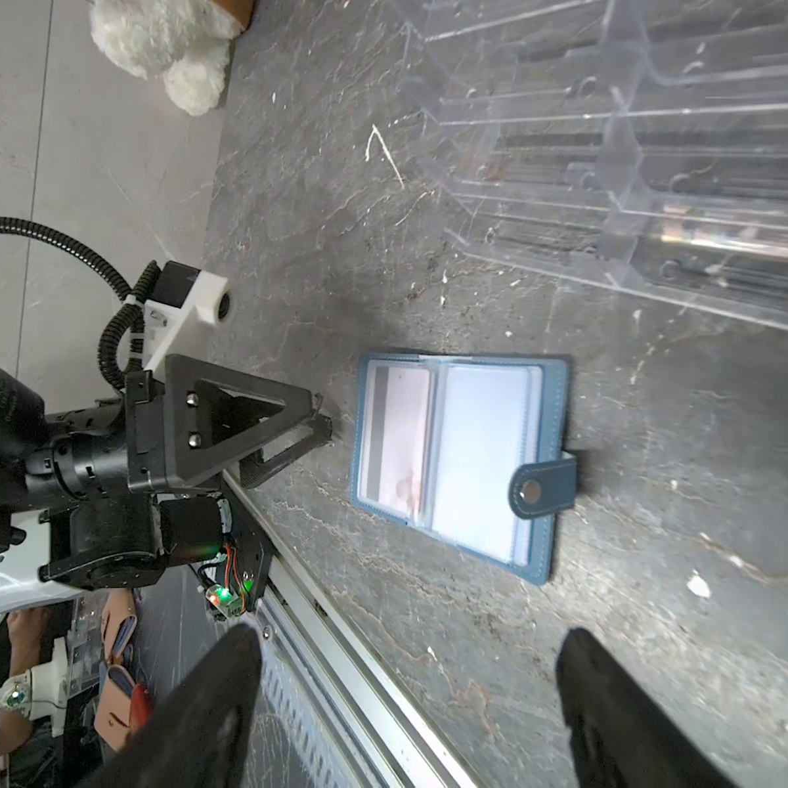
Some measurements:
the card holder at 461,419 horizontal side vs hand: Right
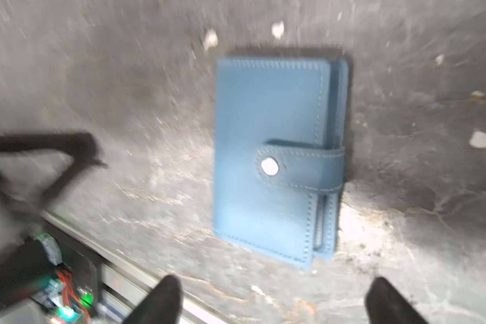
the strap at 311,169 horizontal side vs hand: Right
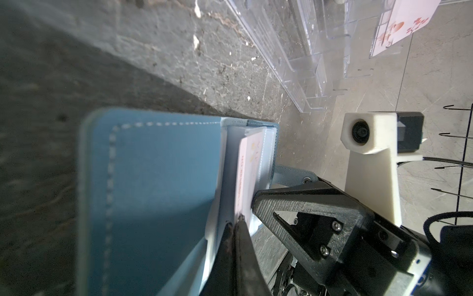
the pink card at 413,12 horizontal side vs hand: Right
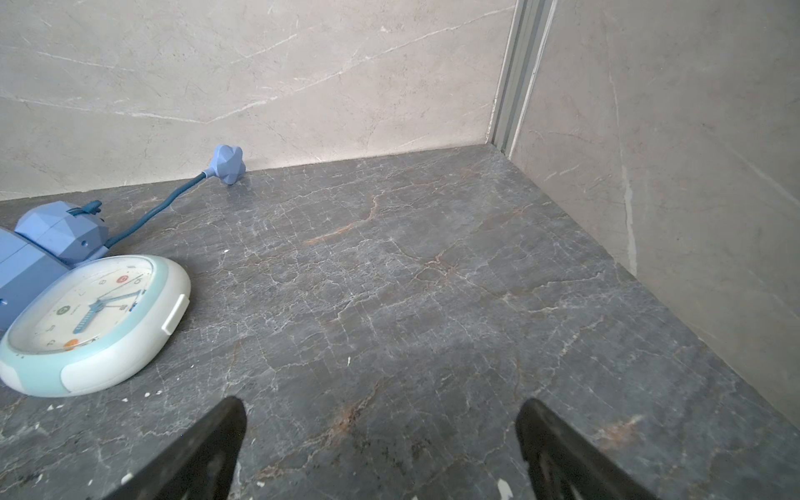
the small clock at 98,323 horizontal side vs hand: Left
